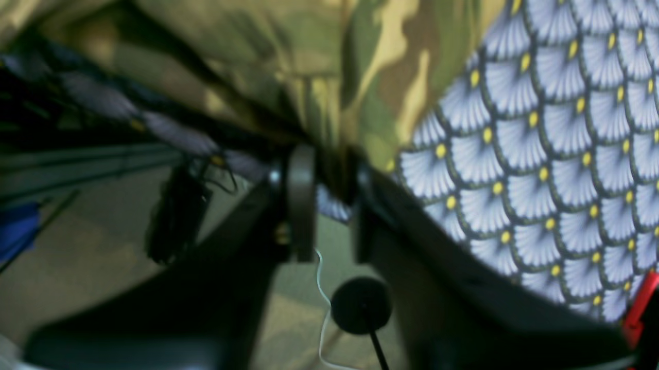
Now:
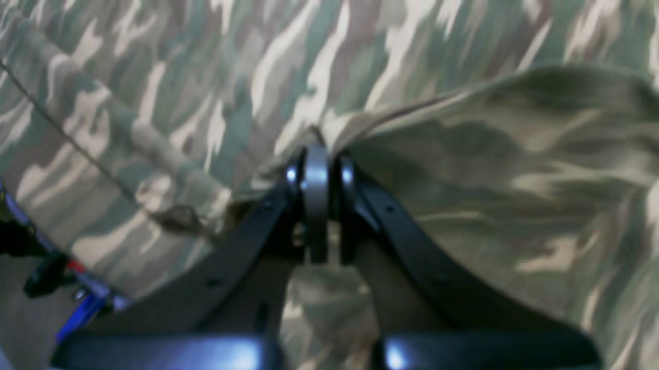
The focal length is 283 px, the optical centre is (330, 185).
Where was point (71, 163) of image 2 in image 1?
out of view
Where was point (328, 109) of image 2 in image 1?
out of view
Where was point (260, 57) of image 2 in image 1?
out of view
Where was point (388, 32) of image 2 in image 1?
out of view
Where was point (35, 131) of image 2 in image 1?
out of view
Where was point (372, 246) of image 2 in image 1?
on the gripper
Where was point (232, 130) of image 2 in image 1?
out of view
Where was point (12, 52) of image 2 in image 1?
out of view
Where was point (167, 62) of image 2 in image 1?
out of view
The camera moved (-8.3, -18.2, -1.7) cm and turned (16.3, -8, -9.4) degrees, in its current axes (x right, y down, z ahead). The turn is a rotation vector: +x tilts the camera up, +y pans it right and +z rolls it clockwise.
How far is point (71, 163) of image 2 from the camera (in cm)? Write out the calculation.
Match in image 1: out of view, so can't triangulate
Estimated depth ≈ 18.7 cm
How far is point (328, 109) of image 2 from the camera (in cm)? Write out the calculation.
Match in image 1: out of view, so can't triangulate
Estimated depth ≈ 18.2 cm
